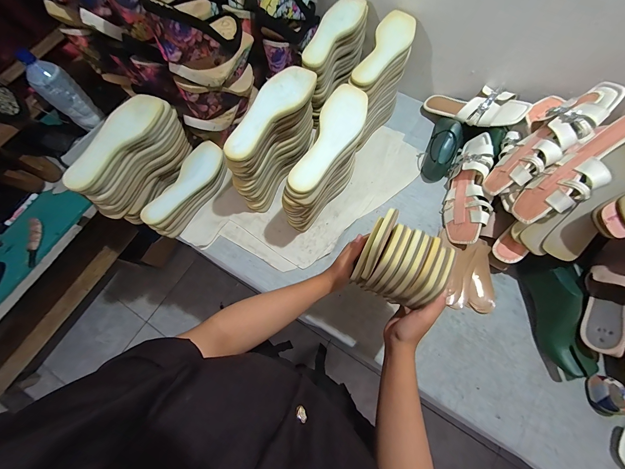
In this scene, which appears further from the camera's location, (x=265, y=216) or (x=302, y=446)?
(x=265, y=216)

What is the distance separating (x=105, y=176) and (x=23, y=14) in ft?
1.848

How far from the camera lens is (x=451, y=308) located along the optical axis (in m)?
0.568

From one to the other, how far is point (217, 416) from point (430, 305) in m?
0.287

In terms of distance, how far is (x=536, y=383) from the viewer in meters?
0.515

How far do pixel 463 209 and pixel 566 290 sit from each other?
23.3cm

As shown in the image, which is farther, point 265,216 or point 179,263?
point 179,263

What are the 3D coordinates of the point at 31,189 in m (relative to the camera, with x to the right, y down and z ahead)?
(-0.855, -0.136, 0.804)

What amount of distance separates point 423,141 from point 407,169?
0.107 metres

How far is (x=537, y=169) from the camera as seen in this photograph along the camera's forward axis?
500 millimetres

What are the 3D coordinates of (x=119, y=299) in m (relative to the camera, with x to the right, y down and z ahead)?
(-0.944, 0.319, 1.290)

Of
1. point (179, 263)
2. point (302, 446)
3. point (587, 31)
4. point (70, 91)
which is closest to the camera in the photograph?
point (302, 446)

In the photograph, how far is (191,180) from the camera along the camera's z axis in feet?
1.999

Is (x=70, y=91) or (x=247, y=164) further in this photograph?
(x=70, y=91)

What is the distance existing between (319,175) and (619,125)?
513 millimetres

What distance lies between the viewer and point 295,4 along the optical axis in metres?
0.600

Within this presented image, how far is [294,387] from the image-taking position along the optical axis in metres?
0.276

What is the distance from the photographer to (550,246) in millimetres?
499

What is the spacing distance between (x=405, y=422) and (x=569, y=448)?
0.403 meters

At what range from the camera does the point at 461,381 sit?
523 millimetres

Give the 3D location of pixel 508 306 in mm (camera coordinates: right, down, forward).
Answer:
(419, 155, 567)

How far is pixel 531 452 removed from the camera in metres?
0.480

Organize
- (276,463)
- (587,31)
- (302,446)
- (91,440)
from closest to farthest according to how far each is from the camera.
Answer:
1. (91,440)
2. (276,463)
3. (302,446)
4. (587,31)
